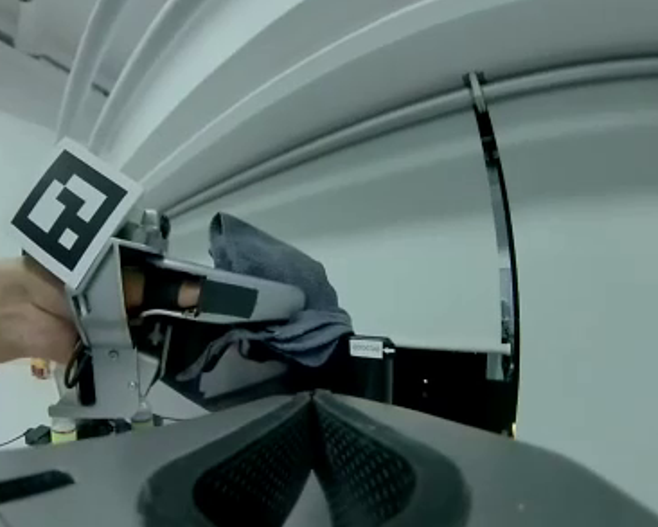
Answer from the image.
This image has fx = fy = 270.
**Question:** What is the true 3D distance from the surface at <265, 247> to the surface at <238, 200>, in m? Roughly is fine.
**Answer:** 0.92m or so.

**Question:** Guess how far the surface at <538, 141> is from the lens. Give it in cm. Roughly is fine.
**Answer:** 47cm or so.

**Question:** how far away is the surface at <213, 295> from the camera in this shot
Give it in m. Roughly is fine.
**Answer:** 0.15m.

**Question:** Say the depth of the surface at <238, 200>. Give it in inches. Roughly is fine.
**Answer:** I'd estimate 41in.

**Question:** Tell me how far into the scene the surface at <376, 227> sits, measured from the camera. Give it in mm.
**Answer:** Maybe 663mm.

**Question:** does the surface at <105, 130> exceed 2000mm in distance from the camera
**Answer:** nope

